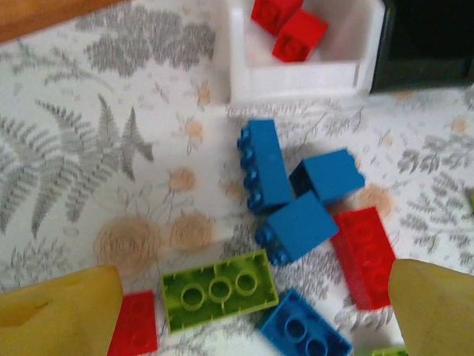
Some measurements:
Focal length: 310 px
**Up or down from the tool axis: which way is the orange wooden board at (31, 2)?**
up

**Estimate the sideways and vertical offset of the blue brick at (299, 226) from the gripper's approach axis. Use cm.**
right by 3.0 centimetres / down by 4.8 centimetres

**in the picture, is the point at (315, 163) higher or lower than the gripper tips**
higher

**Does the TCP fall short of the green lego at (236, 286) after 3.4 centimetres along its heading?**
yes

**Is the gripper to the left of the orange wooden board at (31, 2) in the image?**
no

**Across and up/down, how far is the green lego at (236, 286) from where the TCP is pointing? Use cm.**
left by 0.9 centimetres / down by 7.1 centimetres

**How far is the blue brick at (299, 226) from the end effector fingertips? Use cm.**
~10.6 centimetres

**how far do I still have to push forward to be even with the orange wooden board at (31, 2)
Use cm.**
~20.7 centimetres

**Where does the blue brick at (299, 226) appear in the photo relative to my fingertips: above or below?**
above

